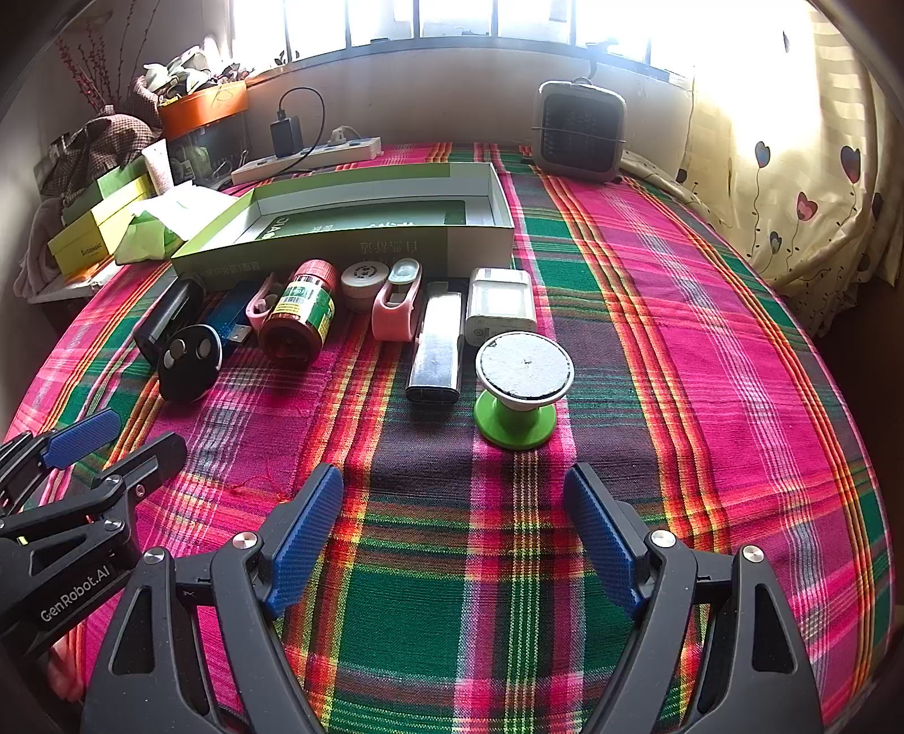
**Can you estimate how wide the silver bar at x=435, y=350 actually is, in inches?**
0.8 inches

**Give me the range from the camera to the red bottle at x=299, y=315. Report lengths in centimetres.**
14.1 centimetres

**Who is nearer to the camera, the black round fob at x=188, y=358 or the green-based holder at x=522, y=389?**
the green-based holder

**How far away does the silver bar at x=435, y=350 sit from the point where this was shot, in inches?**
6.0 inches

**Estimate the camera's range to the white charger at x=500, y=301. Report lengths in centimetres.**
16.0 centimetres

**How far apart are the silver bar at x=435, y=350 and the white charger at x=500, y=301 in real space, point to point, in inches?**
1.6 inches

